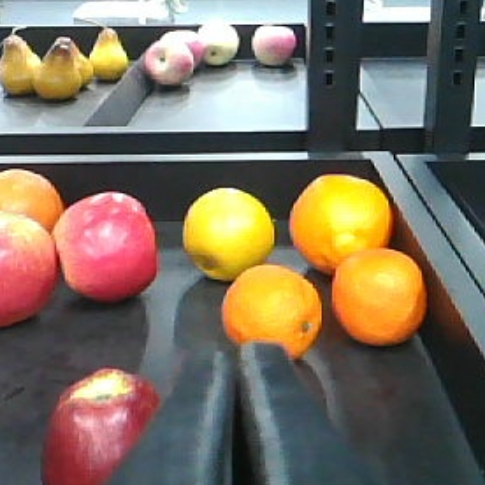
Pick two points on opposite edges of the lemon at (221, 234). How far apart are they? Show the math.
Physical span ≈ 7.7 cm
Endpoints: (191, 255), (264, 207)
Span in the image = sqrt((264 - 191)^2 + (255 - 207)^2) = 87 px
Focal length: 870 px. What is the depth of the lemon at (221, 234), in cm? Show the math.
Distance from the camera = focal length * physical span / span in the image = 870 * 7.7 / 87 = 77.0 cm
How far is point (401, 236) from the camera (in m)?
0.760
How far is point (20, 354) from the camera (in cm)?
66.3
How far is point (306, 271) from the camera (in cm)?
79.7
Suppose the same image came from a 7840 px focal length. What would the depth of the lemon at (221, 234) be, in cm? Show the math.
Distance from the camera = focal length * physical span / span in the image = 7840 * 7.7 / 87 = 693.9 cm
